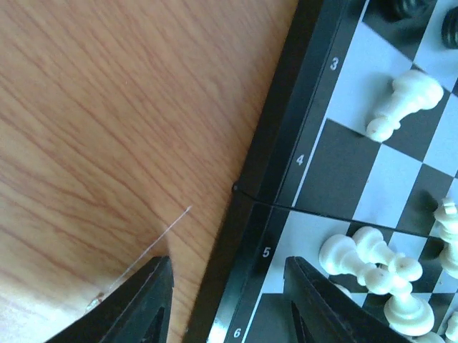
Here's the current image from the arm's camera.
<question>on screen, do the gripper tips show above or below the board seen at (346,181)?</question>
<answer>The gripper tips appear below the board seen at (346,181) in the shot.</answer>
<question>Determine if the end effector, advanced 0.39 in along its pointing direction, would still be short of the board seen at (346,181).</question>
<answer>yes</answer>
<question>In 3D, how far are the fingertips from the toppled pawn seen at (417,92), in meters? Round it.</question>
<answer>The fingertips are 0.09 m from the toppled pawn seen at (417,92).</answer>
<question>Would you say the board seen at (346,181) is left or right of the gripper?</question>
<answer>Right for the board seen at (346,181).</answer>
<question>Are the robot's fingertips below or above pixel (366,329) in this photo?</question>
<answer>The robot's fingertips appear above pixel (366,329) in the photo.</answer>
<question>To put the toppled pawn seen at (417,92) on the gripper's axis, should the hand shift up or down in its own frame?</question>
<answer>In the gripper's frame, the vertical direction toward the toppled pawn seen at (417,92) is up.</answer>
